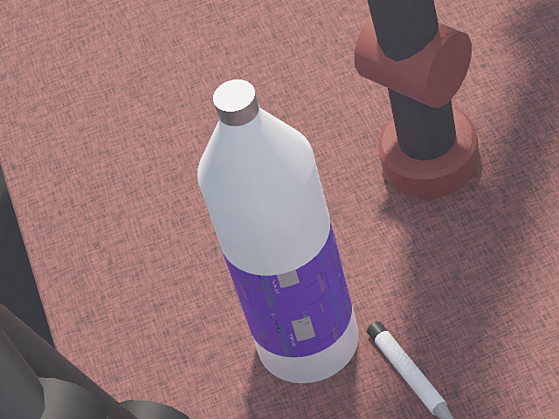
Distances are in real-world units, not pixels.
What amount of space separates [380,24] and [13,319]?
0.446 metres

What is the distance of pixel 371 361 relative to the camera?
1.323m

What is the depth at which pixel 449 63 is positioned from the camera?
51.64 inches

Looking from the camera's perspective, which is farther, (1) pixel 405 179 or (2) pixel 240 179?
(1) pixel 405 179

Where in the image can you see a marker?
(409, 370)

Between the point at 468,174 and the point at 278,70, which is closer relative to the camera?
the point at 468,174

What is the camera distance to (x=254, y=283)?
3.992 feet

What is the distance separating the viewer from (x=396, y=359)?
1.304 metres

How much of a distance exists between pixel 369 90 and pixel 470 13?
0.134 meters

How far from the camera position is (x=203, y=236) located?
1439 millimetres

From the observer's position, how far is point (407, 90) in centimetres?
131.4

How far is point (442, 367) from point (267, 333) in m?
0.152

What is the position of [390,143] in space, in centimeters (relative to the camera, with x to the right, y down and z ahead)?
(10.0, -5.9, 142.1)

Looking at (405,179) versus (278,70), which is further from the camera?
(278,70)

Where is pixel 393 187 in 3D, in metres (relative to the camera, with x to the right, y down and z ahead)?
(0.103, -0.020, 1.429)

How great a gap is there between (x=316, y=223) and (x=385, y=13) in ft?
0.625

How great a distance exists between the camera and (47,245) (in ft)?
4.812

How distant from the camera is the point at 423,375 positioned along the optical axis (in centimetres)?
129.1
